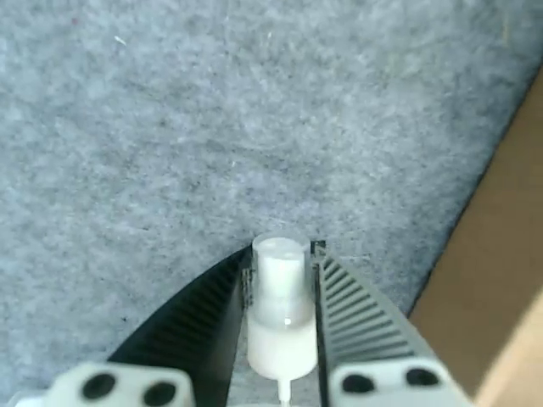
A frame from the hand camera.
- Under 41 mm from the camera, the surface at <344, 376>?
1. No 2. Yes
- 1.
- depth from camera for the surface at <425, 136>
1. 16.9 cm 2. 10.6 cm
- 2.
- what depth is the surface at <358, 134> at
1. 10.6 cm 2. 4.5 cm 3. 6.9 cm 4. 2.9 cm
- 1.
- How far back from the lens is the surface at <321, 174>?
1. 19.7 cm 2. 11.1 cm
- 2.
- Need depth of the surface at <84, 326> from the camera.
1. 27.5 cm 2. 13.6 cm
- 2.
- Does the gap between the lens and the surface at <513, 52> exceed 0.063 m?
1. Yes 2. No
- 1.
